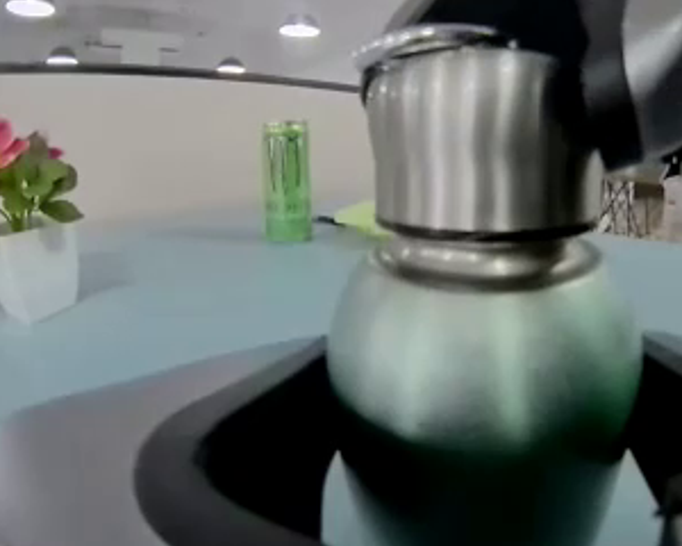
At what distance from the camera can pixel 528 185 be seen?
5.8cm

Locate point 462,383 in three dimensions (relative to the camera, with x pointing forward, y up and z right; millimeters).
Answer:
(70, -24, 24)

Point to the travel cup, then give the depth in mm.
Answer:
(485,335), 67 mm

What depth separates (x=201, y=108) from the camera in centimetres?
61.8

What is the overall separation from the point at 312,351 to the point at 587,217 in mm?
84

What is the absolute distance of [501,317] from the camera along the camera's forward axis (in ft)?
0.217

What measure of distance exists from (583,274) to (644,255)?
0.339 m

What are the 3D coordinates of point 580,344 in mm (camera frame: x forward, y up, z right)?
(63, -19, 49)

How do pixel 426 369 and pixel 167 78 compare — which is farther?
pixel 167 78

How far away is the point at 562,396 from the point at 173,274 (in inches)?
14.48

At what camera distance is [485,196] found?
2.43 inches

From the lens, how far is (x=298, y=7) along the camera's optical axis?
450.1cm

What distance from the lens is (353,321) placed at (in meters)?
0.091

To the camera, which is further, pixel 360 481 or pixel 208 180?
pixel 208 180

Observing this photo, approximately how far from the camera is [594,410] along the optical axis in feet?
0.211

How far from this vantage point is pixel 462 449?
0.072 metres

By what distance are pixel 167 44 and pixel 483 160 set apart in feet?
23.721

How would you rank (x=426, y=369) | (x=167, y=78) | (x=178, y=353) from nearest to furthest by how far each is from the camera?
1. (x=426, y=369)
2. (x=178, y=353)
3. (x=167, y=78)
